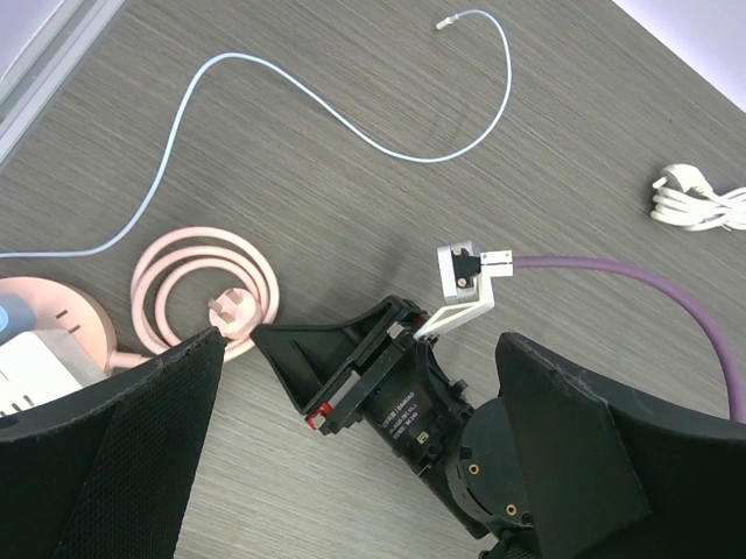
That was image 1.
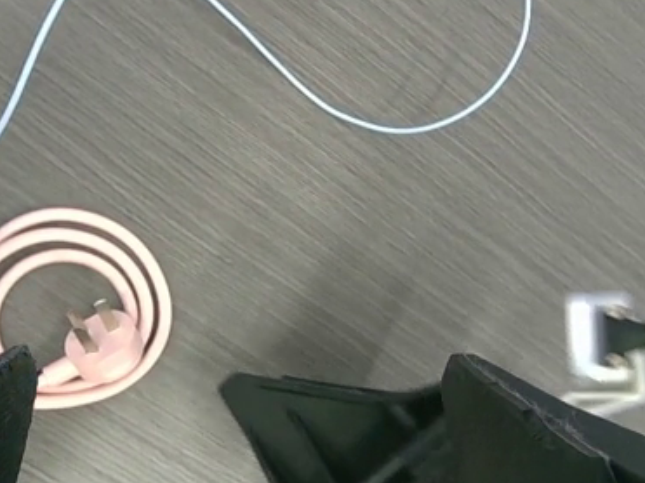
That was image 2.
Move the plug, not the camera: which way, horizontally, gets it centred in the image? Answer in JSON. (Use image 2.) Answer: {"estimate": "right"}
